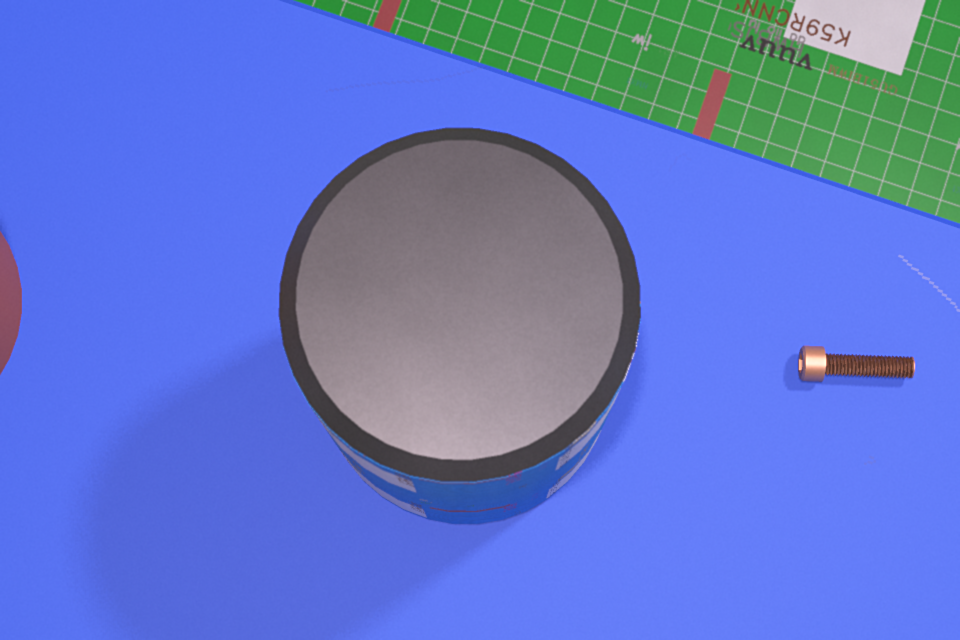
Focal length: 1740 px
### How far is the bolt at x=851, y=365 from where the picture was taken? Use a full sentence.
Relative to the camera, the bolt at x=851, y=365 sits at a depth of 17.7 in.

### Ranking the can at x=461, y=320 and point x=434, y=121 by distance from the camera, which comes out farther? Use a full sentence.
From the camera's viewpoint, the farther of the can at x=461, y=320 and point x=434, y=121 is point x=434, y=121.

### From where the camera sits, does point x=457, y=229 lie nearer than point x=56, y=39?
yes

### From where this photo was taken, how far away is point x=419, y=486? Use a full sentence.
The depth of point x=419, y=486 is 14.3 in.

### How much distance separates the camera from point x=80, y=603? Use a full sentence.
The distance from the camera to point x=80, y=603 is 17.6 in.

### What's the distance from my viewpoint to point x=885, y=472? Use a full sentence.
Along the camera's viewing axis, point x=885, y=472 is 17.8 in out.

### Work out how far point x=380, y=327 is from the camera's viewpoint. Use a full sentence.
The camera's distance to point x=380, y=327 comes out to 13.7 in.

